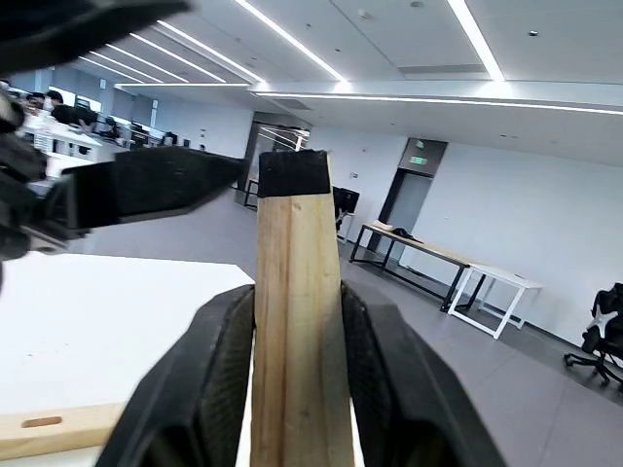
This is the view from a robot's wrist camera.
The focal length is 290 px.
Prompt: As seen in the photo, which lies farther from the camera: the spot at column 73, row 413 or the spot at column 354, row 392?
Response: the spot at column 73, row 413

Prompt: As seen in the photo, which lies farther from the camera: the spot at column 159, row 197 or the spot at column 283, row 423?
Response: the spot at column 159, row 197

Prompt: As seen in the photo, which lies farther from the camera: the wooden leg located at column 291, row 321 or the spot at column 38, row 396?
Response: the spot at column 38, row 396

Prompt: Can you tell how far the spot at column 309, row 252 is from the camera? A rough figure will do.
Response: about 9 centimetres

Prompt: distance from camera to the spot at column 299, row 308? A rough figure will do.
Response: about 9 centimetres

